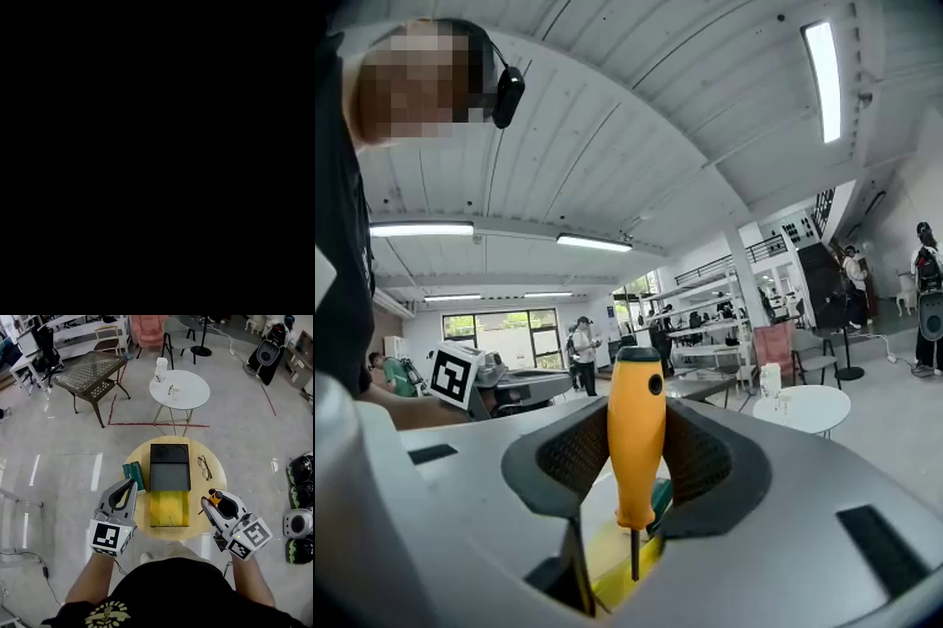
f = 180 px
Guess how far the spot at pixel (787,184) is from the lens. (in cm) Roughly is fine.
195 centimeters
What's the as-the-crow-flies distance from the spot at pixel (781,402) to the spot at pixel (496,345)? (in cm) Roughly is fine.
609 centimeters
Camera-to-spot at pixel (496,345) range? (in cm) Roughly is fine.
472 centimeters
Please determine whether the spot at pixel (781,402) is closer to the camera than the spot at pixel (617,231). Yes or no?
Yes
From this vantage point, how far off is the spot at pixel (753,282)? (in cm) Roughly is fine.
270 centimeters
